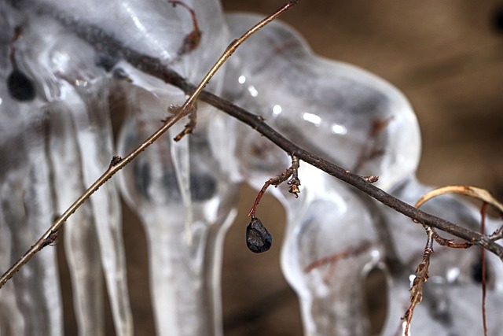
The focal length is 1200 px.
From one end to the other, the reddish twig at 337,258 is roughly 2 centimeters.
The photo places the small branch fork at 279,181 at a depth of 24 centimeters.
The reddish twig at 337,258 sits 32 centimeters from the camera.
